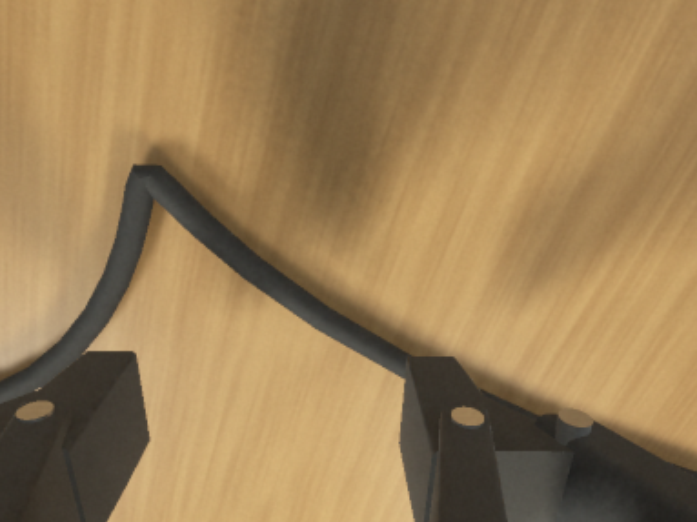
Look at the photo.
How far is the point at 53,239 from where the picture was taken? 10.4 cm.
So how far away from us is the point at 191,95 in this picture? 9.6 cm.
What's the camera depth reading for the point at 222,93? 9.6 cm.
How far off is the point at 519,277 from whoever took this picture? 11.1 cm.
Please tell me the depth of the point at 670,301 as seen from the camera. 11.4 cm.
